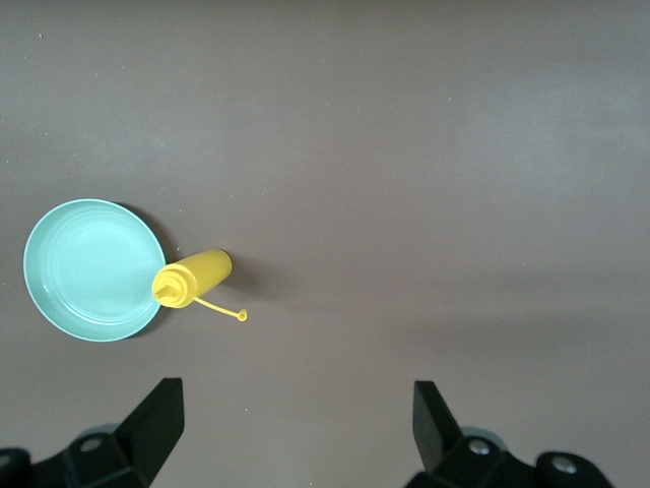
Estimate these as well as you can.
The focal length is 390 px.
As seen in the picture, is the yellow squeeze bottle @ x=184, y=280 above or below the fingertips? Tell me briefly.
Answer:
The yellow squeeze bottle @ x=184, y=280 appears above the fingertips in the picture.
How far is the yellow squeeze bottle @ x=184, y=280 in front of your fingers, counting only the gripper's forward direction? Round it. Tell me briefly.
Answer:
Estimated 23 cm.
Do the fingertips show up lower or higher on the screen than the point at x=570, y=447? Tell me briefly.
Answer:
In the image, the fingertips appear higher than the point at x=570, y=447.
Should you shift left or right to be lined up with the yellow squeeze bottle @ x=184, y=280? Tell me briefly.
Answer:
Left, that's it.
